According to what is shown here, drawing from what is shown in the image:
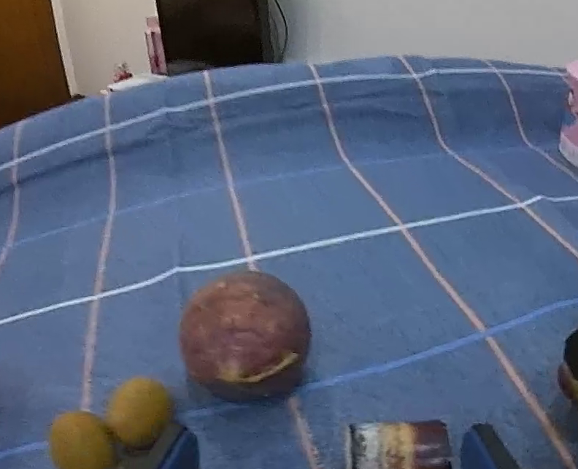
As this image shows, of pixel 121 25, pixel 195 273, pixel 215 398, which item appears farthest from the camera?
pixel 121 25

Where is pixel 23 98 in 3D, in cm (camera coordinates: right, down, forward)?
(-247.2, -137.2, 352.6)

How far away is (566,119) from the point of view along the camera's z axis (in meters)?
0.335

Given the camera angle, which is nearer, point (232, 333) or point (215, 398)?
point (232, 333)

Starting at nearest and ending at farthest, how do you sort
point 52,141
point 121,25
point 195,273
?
point 195,273, point 52,141, point 121,25

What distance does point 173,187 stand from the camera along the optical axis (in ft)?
1.057

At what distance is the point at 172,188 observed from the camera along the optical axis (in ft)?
1.056

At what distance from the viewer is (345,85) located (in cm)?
36.4

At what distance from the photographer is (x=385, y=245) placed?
24.4 centimetres

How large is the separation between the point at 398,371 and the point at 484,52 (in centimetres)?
112.7

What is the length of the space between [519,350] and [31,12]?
4.521 metres

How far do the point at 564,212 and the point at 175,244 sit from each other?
25.3 cm

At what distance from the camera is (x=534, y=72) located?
0.388 metres

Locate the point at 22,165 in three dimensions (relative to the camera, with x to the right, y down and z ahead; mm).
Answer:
(-229, -68, 333)

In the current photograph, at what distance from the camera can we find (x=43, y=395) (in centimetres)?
17.5

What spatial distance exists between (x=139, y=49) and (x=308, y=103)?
2.655 metres

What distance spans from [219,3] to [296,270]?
164.7 cm

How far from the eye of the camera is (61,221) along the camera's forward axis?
306 millimetres

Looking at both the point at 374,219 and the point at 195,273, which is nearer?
the point at 195,273

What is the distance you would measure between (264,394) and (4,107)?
172.42 inches

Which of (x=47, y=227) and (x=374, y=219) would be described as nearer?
(x=374, y=219)

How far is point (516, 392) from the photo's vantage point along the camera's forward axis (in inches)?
6.03

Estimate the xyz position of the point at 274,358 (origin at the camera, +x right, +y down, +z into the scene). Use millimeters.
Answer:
(-5, 41, 145)
